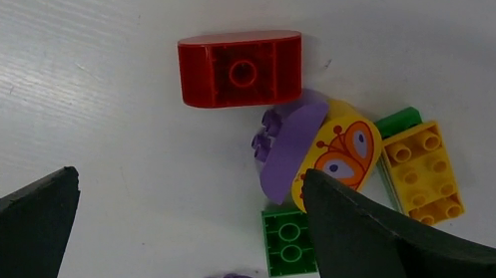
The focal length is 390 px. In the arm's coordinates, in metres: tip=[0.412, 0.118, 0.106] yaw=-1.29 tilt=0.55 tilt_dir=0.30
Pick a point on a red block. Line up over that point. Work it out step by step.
Red block: pixel (236, 70)
Spot straight below the gripper: (197, 109)
Gap right in the picture ~ 0.021 m
Gap up in the picture ~ 0.032 m
Picture right, in the arm's axes = (cos(yaw), sin(yaw)) = (cos(-1.29), sin(-1.29)) = (0.277, -0.961)
Picture up, in the arm's axes = (-sin(yaw), cos(yaw)) = (0.961, 0.277)
Move = gap right * picture right + gap up * picture up = 0.021 * (0.277, -0.961) + 0.032 * (0.961, 0.277) = (0.037, -0.011) m
Goal = tip + move = (0.412, 0.118) + (0.037, -0.011) = (0.449, 0.107) m
Distance to move = sqrt(0.037**2 + (-0.011)**2) = 0.039 m
Lined up already (within 0.02 m)? 0.039 >= 0.02, so no
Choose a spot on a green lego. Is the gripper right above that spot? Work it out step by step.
Green lego: pixel (404, 120)
Spot straight below the gripper: (197, 109)
Gap right in the picture ~ 0.123 m
Gap up in the picture ~ -0.003 m
Picture right, in the arm's axes = (cos(yaw), sin(yaw)) = (cos(-1.29), sin(-1.29)) = (0.277, -0.961)
Picture up, in the arm's axes = (-sin(yaw), cos(yaw)) = (0.961, 0.277)
Move = gap right * picture right + gap up * picture up = 0.123 * (0.277, -0.961) + (-0.003) * (0.961, 0.277) = (0.031, -0.119) m
Goal = tip + move = (0.412, 0.118) + (0.031, -0.119) = (0.443, -0.001) m
Distance to move = sqrt(0.031**2 + (-0.119)**2) = 0.123 m
Lined up (within 0.02 m)? 0.123 >= 0.02, so no
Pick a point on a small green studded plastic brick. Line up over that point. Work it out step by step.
Small green studded plastic brick: pixel (286, 235)
Spot straight below the gripper: (197, 109)
Gap right in the picture ~ 0.056 m
Gap up in the picture ~ -0.076 m
Picture right, in the arm's axes = (cos(yaw), sin(yaw)) = (cos(-1.29), sin(-1.29)) = (0.277, -0.961)
Picture up, in the arm's axes = (-sin(yaw), cos(yaw)) = (0.961, 0.277)
Move = gap right * picture right + gap up * picture up = 0.056 * (0.277, -0.961) + (-0.076) * (0.961, 0.277) = (-0.058, -0.075) m
Goal = tip + move = (0.412, 0.118) + (-0.058, -0.075) = (0.354, 0.043) m
Distance to move = sqrt((-0.058)**2 + (-0.075)**2) = 0.095 m
Lined up already (within 0.02 m)? 0.095 >= 0.02, so no
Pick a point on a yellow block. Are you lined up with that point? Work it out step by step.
Yellow block: pixel (346, 145)
Spot straight below the gripper: (197, 109)
Gap right in the picture ~ 0.082 m
Gap up in the picture ~ -0.011 m
Picture right, in the arm's axes = (cos(yaw), sin(yaw)) = (cos(-1.29), sin(-1.29)) = (0.277, -0.961)
Picture up, in the arm's axes = (-sin(yaw), cos(yaw)) = (0.961, 0.277)
Move = gap right * picture right + gap up * picture up = 0.082 * (0.277, -0.961) + (-0.011) * (0.961, 0.277) = (0.012, -0.082) m
Goal = tip + move = (0.412, 0.118) + (0.012, -0.082) = (0.424, 0.036) m
Distance to move = sqrt(0.012**2 + (-0.082)**2) = 0.083 m
Lined up (within 0.02 m)? 0.083 >= 0.02, so no
